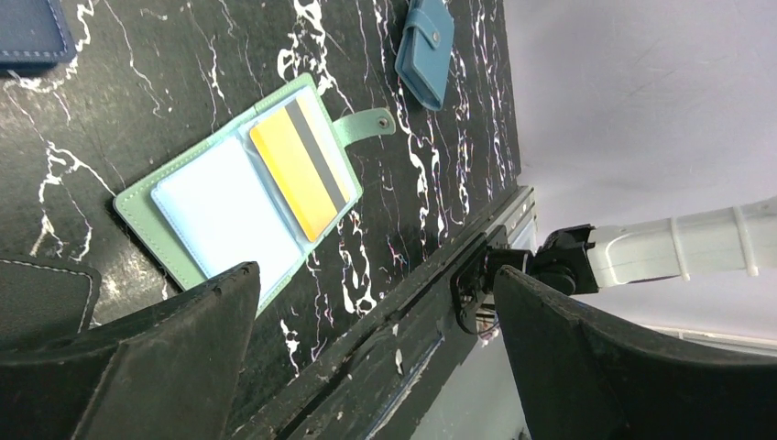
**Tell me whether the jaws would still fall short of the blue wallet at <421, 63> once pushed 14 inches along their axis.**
No

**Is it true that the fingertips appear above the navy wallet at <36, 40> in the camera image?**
No

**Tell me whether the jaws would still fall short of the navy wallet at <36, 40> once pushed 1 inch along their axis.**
Yes

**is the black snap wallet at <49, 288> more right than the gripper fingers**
No

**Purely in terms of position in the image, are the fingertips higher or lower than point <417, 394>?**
Higher

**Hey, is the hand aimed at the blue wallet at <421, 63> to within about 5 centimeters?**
No

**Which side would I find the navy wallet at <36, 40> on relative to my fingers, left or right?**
left

